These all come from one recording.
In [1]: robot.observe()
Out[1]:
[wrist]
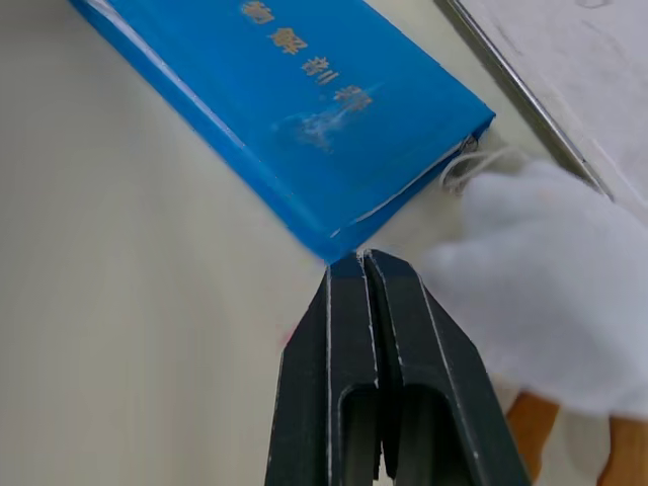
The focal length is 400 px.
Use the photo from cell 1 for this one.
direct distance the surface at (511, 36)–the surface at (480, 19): 1.7 cm
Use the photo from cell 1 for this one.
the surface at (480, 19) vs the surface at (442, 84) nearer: the surface at (442, 84)
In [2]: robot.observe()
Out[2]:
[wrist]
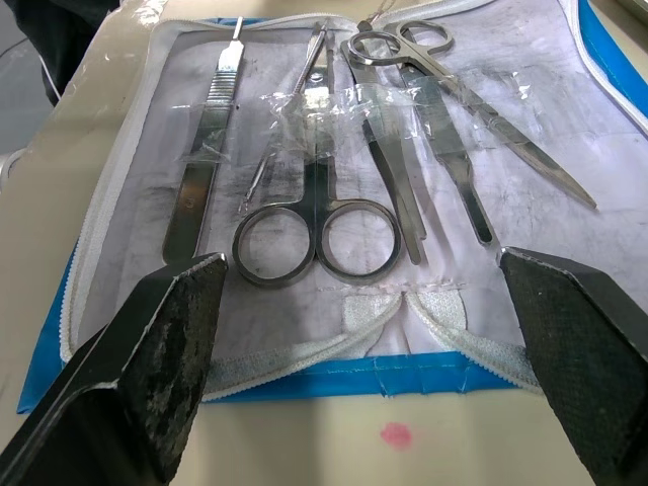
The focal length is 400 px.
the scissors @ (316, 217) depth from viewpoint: 11.2 cm
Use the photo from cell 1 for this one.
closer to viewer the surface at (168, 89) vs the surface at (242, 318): the surface at (242, 318)
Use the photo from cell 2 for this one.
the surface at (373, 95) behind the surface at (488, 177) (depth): 2.1 cm
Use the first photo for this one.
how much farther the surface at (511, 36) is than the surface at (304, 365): 12.5 cm
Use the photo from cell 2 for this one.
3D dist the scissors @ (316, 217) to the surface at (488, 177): 5.3 cm
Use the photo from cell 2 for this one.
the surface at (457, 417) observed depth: 8.6 cm
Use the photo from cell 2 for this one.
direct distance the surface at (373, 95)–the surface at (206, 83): 6.3 cm
